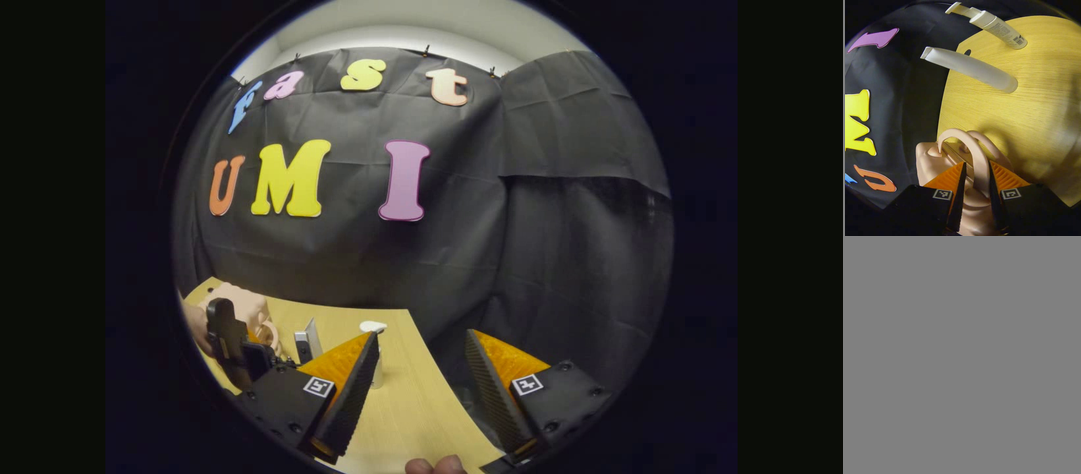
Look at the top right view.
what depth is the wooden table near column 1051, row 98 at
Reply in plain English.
It's roughly 10.8 cm from the lens.
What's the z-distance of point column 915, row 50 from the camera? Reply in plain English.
About 29.5 cm.
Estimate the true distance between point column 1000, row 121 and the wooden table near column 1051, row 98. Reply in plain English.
I get 10.5 cm.
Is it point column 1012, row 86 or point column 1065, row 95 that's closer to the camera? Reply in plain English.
Should be point column 1065, row 95.
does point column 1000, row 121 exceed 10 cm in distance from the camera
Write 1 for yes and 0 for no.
1
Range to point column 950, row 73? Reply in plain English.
39.2 cm or so.
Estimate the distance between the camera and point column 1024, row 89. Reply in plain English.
Close to 14.7 cm.
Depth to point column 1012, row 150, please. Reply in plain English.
Close to 15.7 cm.
